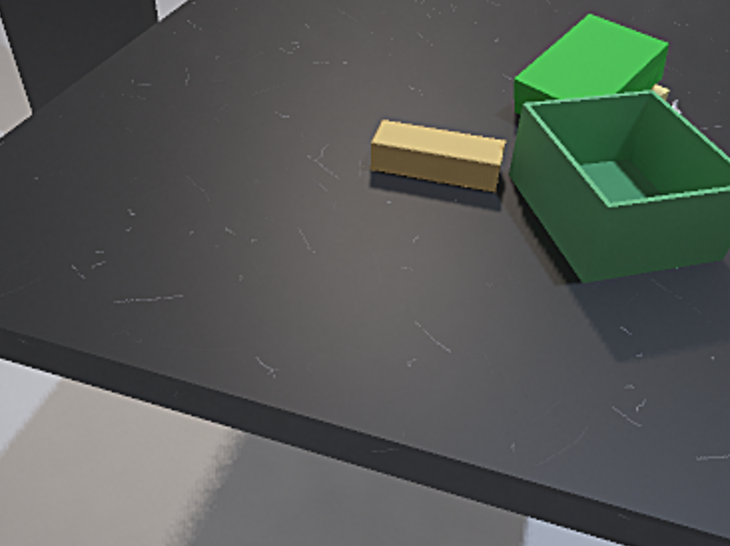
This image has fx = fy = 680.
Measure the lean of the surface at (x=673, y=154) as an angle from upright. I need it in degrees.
approximately 0 degrees
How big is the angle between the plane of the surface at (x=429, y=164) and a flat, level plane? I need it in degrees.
approximately 89 degrees
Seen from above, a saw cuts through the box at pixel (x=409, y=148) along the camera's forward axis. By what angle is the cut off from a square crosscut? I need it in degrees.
approximately 15 degrees
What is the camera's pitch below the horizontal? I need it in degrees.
approximately 44 degrees
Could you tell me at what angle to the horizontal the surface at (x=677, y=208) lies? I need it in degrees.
approximately 89 degrees
